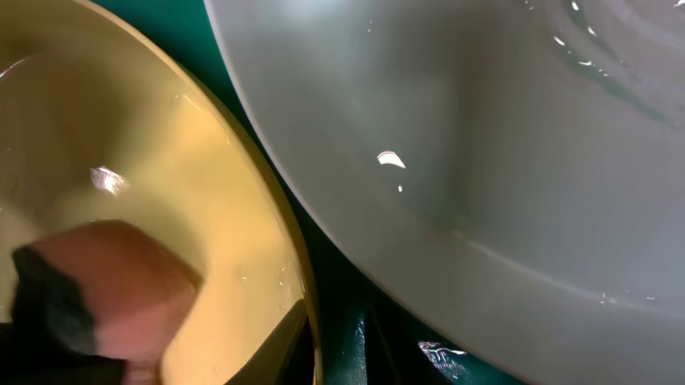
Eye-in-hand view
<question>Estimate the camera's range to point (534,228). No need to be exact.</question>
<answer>8 centimetres.</answer>
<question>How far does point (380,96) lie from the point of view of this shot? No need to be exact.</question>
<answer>8 centimetres.</answer>
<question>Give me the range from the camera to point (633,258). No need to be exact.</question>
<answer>7 centimetres.</answer>
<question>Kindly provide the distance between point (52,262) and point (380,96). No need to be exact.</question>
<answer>10 centimetres.</answer>
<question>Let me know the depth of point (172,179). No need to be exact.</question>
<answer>11 centimetres.</answer>
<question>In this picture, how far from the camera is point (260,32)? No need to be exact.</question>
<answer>9 centimetres.</answer>
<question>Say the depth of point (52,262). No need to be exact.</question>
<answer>9 centimetres.</answer>
